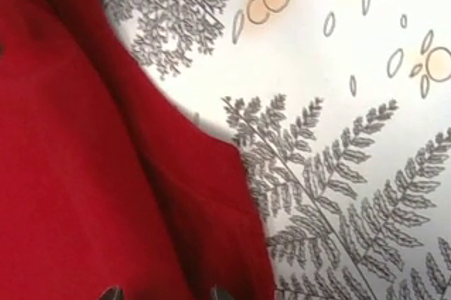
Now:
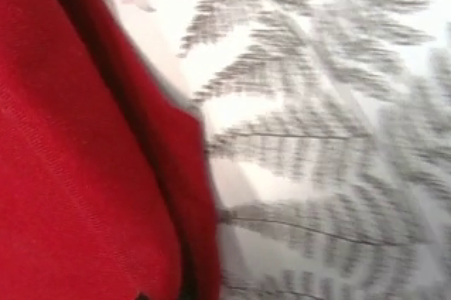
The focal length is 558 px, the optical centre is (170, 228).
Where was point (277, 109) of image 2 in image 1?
[306, 275]
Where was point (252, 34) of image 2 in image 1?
[292, 218]
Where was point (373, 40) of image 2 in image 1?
[383, 239]
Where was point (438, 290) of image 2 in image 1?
out of view
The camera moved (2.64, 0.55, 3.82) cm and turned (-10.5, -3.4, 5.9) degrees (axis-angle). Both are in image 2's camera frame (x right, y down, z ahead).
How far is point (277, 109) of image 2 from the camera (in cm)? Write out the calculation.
Same point in image 1: (306, 275)
Lens distortion: small
Without the rotation = (306, 275) rotated by (10.5, 3.4, -5.9) degrees = (341, 156)
Parallax in x = 341 - 277 = 64 px
Pixels from centre = 341 - 170 = 171 px
Depth = (focal length · move right - pixels from centre · move ahead) / parallax = (558 · 2.64 - 171 · 3.82) / 64 = (1473.12 - 653.22) / 64 = 819.9 / 64 = 12.8 cm
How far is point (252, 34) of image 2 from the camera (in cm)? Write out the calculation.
Same point in image 1: (292, 218)
Lens distortion: small
Without the rotation = (292, 218) rotated by (10.5, 3.4, -5.9) degrees = (323, 99)
Parallax in x = 323 - 252 = 71 px
Pixels from centre = 323 - 170 = 153 px
Depth = (focal length · move right - pixels from centre · move ahead) / parallax = (558 · 2.64 - 153 · 3.82) / 71 = (1473.12 - 584.46) / 71 = 888.66 / 71 = 12.5 cm
